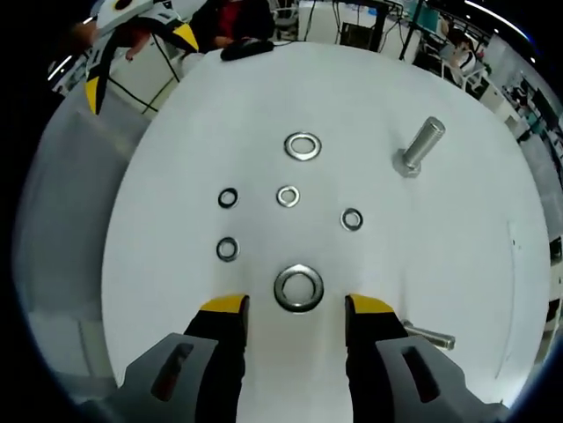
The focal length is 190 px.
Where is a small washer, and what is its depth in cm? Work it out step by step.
Position in the image: (300, 136)
Endpoints: (284, 146), (321, 146)
Apparent span = 321 - 284 = 37 px
Real span: about 3.6 cm
Depth = focal length * real span / apparent span = 190 * 3.6 / 37 = 18.5 cm
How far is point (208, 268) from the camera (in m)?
0.13
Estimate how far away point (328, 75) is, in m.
0.23
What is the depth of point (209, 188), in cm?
15.6
